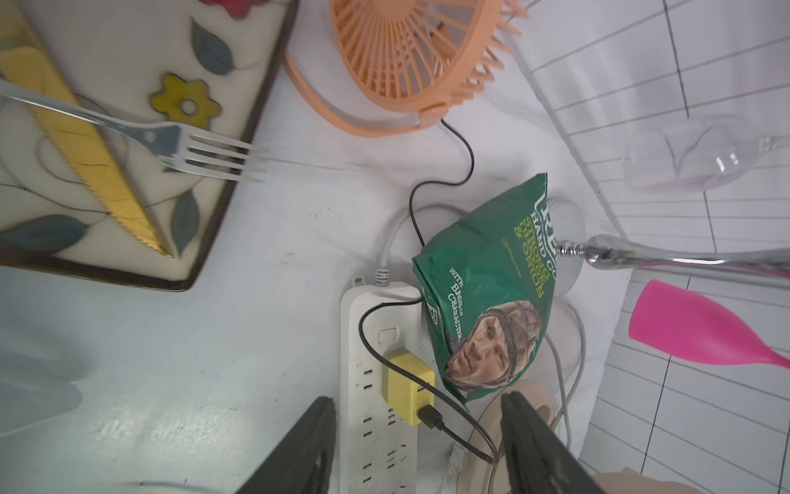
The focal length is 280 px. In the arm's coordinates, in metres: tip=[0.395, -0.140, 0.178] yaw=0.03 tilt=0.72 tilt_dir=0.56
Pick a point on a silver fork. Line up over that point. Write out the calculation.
Silver fork: at (171, 139)
Spot straight below the gripper: (281, 292)
Offset right in the picture ≈ -0.059 m
Offset up in the picture ≈ 0.100 m
Picture right, in the arm's axes = (cos(yaw), sin(yaw)) = (cos(0.03), sin(0.03)) = (1.000, 0.030)
Picture up, in the arm's axes = (-sin(yaw), cos(yaw)) = (-0.030, 1.000)
Move = offset right × picture right + offset up × picture up = -0.059 × (1.000, 0.030) + 0.100 × (-0.030, 1.000) = (-0.062, 0.098) m
Goal = tip + move = (0.395, -0.140) + (-0.062, 0.098) = (0.333, -0.042) m
Length of the move = √((-0.062)² + 0.098²) = 0.116 m
Already lined up (within 0.02 m)? 0.116 ≥ 0.02, so no
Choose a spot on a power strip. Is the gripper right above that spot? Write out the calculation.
Power strip: at (377, 438)
Spot straight below the gripper: (281, 292)
Offset right in the picture ≈ 0.070 m
Offset up in the picture ≈ -0.136 m
Picture right, in the arm's axes = (cos(yaw), sin(yaw)) = (cos(0.03), sin(0.03)) = (1.000, 0.030)
Picture up, in the arm's axes = (-sin(yaw), cos(yaw)) = (-0.030, 1.000)
Move = offset right × picture right + offset up × picture up = 0.070 × (1.000, 0.030) + (-0.136) × (-0.030, 1.000) = (0.074, -0.134) m
Goal = tip + move = (0.395, -0.140) + (0.074, -0.134) = (0.469, -0.274) m
Length of the move = √(0.074² + (-0.134)²) = 0.153 m
Lined up (within 0.02 m)? 0.153 ≥ 0.02, so no
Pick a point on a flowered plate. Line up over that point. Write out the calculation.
Flowered plate: at (182, 60)
Spot straight below the gripper: (281, 292)
Offset right in the picture ≈ -0.051 m
Offset up in the picture ≈ 0.143 m
Picture right, in the arm's axes = (cos(yaw), sin(yaw)) = (cos(0.03), sin(0.03)) = (1.000, 0.030)
Picture up, in the arm's axes = (-sin(yaw), cos(yaw)) = (-0.030, 1.000)
Move = offset right × picture right + offset up × picture up = -0.051 × (1.000, 0.030) + 0.143 × (-0.030, 1.000) = (-0.055, 0.141) m
Goal = tip + move = (0.395, -0.140) + (-0.055, 0.141) = (0.340, 0.001) m
Length of the move = √((-0.055)² + 0.141²) = 0.151 m
Already lined up (within 0.02 m)? 0.151 ≥ 0.02, so no
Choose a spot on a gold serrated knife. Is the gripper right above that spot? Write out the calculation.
Gold serrated knife: at (94, 163)
Spot straight below the gripper: (281, 292)
Offset right in the picture ≈ -0.091 m
Offset up in the picture ≈ 0.085 m
Picture right, in the arm's axes = (cos(yaw), sin(yaw)) = (cos(0.03), sin(0.03)) = (1.000, 0.030)
Picture up, in the arm's axes = (-sin(yaw), cos(yaw)) = (-0.030, 1.000)
Move = offset right × picture right + offset up × picture up = -0.091 × (1.000, 0.030) + 0.085 × (-0.030, 1.000) = (-0.094, 0.082) m
Goal = tip + move = (0.395, -0.140) + (-0.094, 0.082) = (0.301, -0.058) m
Length of the move = √((-0.094)² + 0.082²) = 0.125 m
Lined up (within 0.02 m)? 0.125 ≥ 0.02, so no
